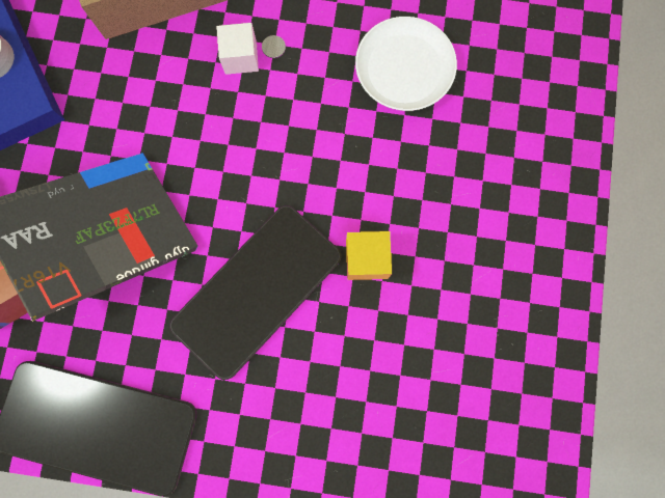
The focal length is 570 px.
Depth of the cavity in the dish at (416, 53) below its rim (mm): 11
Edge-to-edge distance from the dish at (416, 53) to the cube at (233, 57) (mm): 91
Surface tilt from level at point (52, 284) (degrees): 29
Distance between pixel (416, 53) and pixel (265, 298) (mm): 269
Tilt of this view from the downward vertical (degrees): 10
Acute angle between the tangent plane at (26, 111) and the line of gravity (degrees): 90
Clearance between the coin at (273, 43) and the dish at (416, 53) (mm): 69
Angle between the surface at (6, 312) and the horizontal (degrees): 90
